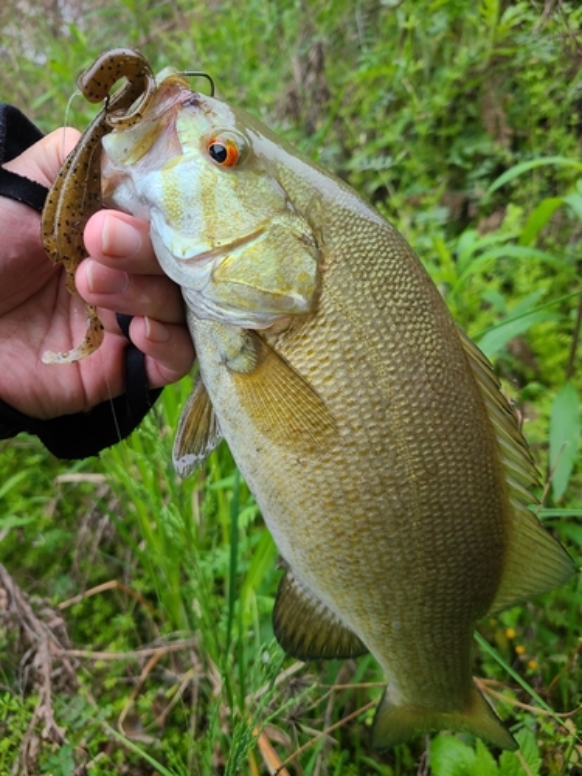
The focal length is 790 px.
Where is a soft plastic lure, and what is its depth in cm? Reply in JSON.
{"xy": [86, 173], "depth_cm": 24.6}
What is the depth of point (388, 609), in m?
0.27
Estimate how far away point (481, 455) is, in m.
0.26
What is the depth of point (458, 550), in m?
0.26
